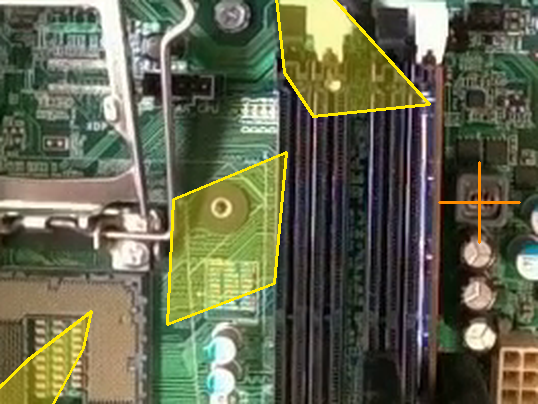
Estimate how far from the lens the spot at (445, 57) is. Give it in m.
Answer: 0.172 m
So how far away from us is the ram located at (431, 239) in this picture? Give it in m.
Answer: 0.162 m
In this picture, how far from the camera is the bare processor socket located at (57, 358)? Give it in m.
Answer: 0.196 m
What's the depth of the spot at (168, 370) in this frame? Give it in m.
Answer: 0.194 m
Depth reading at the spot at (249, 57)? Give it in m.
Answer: 0.180 m
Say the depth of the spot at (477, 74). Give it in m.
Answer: 0.174 m
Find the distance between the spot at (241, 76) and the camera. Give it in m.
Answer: 0.181 m
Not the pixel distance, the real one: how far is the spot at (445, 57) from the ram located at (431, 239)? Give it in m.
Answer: 0.041 m
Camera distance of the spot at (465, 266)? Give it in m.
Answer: 0.172 m
